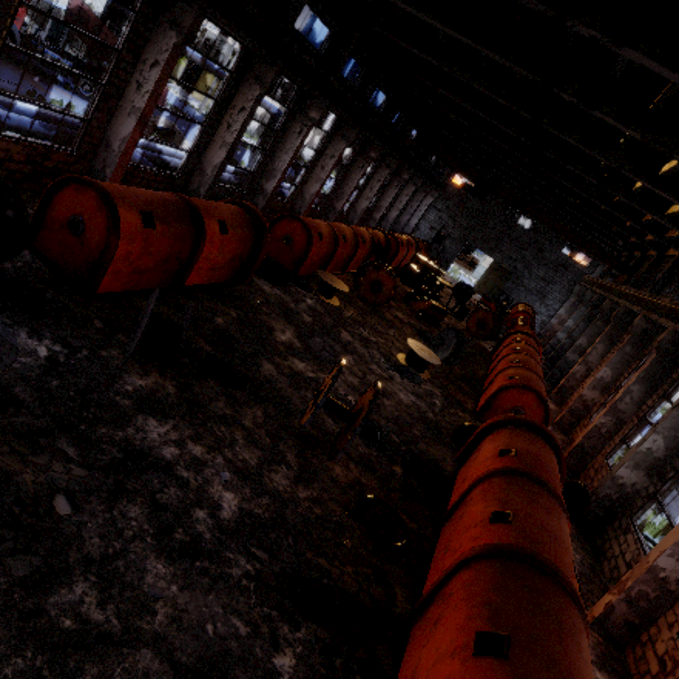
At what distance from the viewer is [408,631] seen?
809 cm

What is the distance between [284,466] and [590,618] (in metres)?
7.69

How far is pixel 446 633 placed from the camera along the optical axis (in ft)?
22.1

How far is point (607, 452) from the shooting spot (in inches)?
729

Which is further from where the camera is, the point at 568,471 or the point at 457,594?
the point at 568,471

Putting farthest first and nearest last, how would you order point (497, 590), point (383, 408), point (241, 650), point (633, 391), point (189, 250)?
point (633, 391) → point (383, 408) → point (189, 250) → point (497, 590) → point (241, 650)

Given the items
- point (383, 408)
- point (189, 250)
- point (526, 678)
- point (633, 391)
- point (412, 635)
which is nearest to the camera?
point (526, 678)

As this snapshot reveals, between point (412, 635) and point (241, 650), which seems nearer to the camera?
point (241, 650)

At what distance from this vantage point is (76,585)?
5.94 metres

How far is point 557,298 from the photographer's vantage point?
47.7m

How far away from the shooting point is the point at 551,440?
1309cm

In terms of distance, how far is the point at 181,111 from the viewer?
4465 cm

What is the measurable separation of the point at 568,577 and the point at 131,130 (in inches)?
569

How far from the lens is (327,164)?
83.7ft

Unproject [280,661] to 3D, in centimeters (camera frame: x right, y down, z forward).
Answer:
(-76, 401, 664)

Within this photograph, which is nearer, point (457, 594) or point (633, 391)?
point (457, 594)

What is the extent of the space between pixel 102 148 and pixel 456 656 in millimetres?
14628

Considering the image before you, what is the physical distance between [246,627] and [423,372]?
13550mm

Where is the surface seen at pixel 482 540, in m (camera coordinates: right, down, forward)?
(2.32, 3.22, 8.38)

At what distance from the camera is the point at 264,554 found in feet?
25.6

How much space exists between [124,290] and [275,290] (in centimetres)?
677

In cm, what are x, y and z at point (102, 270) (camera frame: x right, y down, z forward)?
(-503, -150, 1038)

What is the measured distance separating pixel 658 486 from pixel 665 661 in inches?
205
